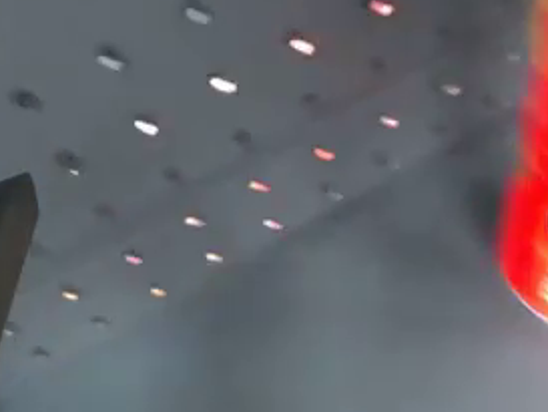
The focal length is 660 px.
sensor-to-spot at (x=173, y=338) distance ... 24.7 centimetres
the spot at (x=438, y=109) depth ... 25.2 centimetres
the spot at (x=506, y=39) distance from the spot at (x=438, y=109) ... 3.3 centimetres
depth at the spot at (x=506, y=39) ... 24.2 centimetres
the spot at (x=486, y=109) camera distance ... 26.8 centimetres
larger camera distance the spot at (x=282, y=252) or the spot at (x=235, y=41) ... the spot at (x=282, y=252)
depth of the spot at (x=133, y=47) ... 17.2 centimetres
